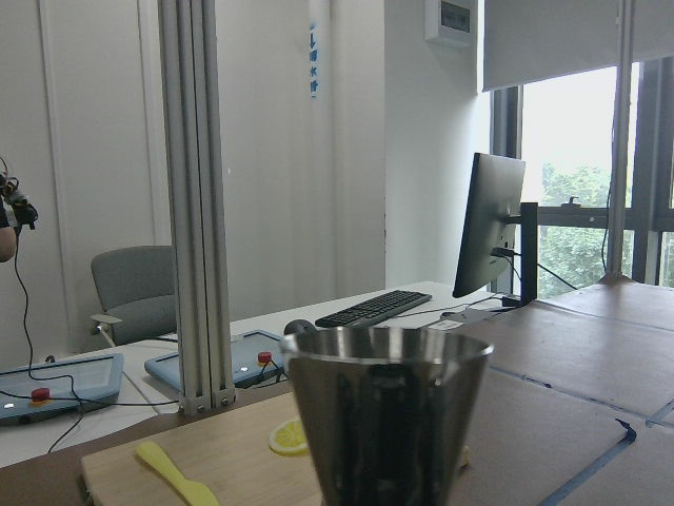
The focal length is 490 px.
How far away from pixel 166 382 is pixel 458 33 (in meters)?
2.511

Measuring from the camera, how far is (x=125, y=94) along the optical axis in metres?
2.335

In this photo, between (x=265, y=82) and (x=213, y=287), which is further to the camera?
(x=265, y=82)

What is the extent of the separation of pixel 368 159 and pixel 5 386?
1.987 metres

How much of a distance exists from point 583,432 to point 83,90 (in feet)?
7.854

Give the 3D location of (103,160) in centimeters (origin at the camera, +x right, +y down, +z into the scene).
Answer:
(-110.2, -44.7, 230.6)

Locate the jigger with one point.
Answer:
[383, 421]

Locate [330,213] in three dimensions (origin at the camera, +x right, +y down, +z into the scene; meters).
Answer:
(-0.043, -0.242, 2.802)

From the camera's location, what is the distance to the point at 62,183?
2204mm

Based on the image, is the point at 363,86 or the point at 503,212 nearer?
the point at 503,212

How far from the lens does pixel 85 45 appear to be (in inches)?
86.85

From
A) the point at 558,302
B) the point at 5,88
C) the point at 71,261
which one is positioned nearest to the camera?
the point at 558,302

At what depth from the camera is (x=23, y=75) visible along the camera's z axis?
2.073m

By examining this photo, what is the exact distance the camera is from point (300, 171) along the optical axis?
9.708 feet

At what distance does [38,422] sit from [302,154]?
228.3cm

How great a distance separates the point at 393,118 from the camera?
2.525m

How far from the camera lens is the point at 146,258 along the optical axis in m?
2.282

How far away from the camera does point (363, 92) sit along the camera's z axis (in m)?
2.564
